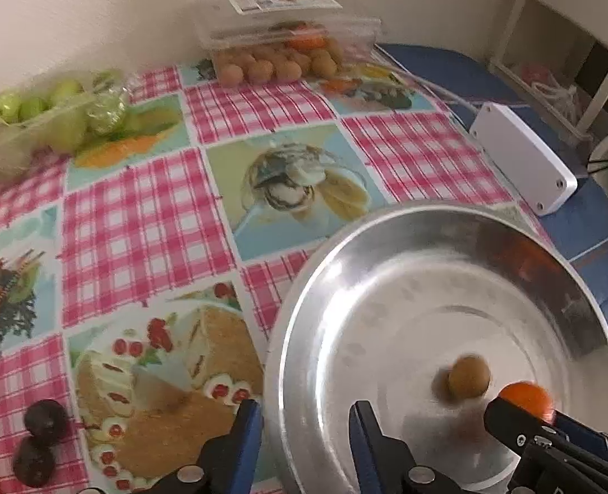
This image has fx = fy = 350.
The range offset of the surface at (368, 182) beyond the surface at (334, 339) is 76 mm.
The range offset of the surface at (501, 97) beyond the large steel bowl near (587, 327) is 217 mm.
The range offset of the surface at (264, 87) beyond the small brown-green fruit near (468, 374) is 173 mm.
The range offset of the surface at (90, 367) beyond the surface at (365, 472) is 83 mm.
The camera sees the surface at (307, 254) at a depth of 214 mm.
